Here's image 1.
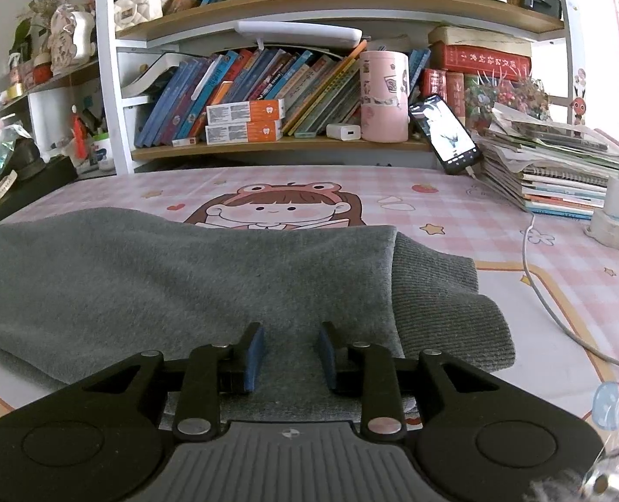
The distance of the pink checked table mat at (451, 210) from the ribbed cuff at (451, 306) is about 10 in.
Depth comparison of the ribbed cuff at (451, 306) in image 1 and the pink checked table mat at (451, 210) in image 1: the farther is the pink checked table mat.
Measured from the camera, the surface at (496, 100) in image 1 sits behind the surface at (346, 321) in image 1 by 14 in.
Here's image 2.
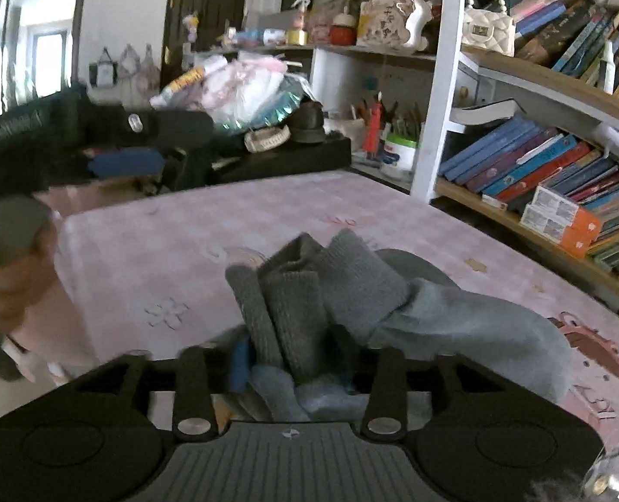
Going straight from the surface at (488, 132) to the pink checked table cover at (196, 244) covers 24 in.
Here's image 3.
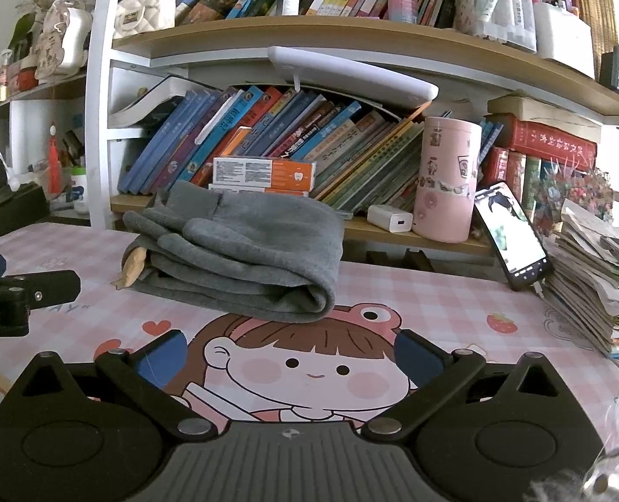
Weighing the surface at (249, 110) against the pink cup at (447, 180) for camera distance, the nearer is the pink cup at (447, 180).
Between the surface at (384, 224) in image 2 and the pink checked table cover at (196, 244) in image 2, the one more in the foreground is the pink checked table cover at (196, 244) in image 2.
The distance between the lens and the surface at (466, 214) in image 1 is 13 in.
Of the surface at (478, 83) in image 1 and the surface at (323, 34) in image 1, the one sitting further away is the surface at (478, 83) in image 1.
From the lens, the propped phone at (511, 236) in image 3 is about 15 in away.
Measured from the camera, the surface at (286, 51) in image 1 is 21 in away.
